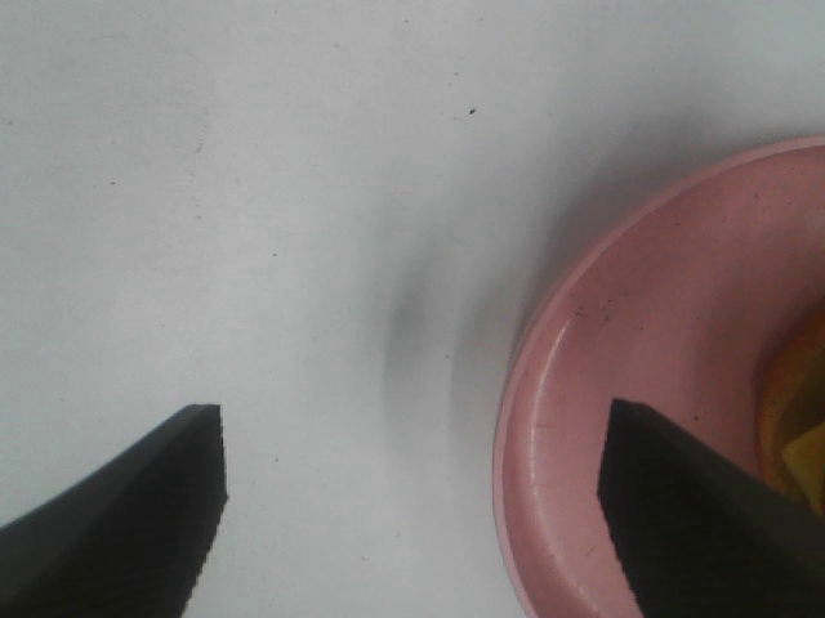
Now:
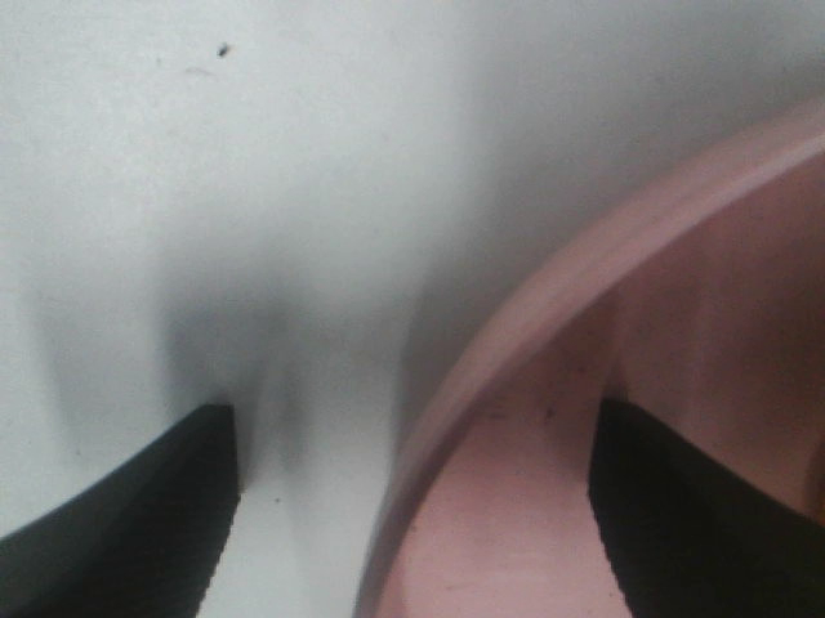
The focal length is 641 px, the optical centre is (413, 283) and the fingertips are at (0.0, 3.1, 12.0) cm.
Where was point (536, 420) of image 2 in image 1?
[599, 321]
